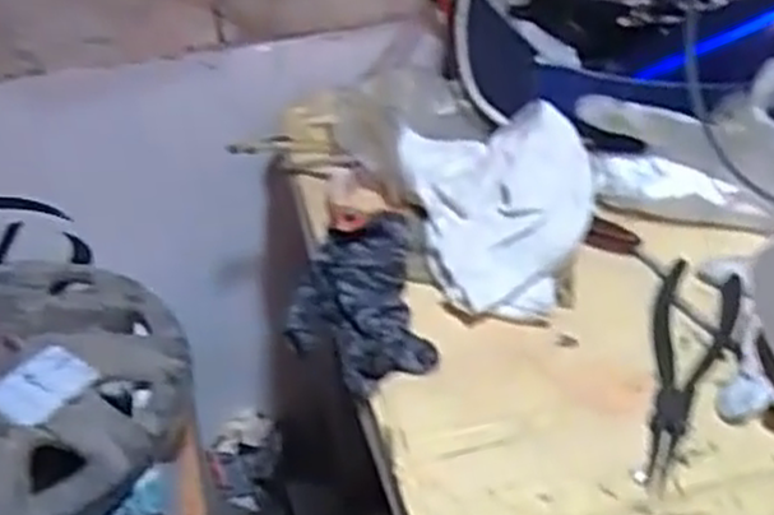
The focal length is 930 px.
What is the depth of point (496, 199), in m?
0.641
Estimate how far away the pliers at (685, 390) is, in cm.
61.6
